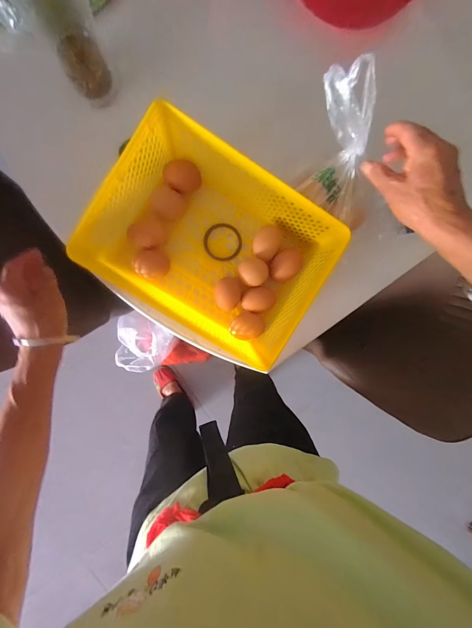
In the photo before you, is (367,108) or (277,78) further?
(277,78)

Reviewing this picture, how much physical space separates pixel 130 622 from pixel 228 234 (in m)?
0.42

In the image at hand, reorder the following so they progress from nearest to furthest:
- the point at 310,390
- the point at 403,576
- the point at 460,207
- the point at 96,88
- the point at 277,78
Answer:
the point at 403,576
the point at 460,207
the point at 96,88
the point at 277,78
the point at 310,390

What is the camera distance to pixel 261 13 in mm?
451

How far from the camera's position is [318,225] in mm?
375

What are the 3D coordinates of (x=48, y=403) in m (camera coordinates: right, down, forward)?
(-0.214, 0.102, 0.324)

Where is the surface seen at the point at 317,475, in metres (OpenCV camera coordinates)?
(0.117, 0.232, 0.406)

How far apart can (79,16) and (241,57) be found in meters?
0.25

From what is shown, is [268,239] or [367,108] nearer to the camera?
[367,108]

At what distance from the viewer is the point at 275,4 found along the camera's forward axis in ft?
1.46

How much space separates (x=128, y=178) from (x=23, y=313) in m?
0.20

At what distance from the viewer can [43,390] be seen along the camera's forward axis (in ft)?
1.03

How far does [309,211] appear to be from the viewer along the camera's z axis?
36.2cm

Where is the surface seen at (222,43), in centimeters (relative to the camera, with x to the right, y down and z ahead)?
(-2.2, -45.2, 47.2)

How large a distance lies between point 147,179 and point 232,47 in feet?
0.98

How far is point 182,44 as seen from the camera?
0.46 m

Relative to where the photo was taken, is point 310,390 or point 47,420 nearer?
point 47,420

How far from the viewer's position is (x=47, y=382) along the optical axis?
0.32m

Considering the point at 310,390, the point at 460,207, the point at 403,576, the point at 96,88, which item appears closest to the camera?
the point at 403,576

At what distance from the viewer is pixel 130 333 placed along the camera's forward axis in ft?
2.65

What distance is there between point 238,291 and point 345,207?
0.18 metres

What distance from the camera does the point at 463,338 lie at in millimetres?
518

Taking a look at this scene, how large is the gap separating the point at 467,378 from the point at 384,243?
0.29m
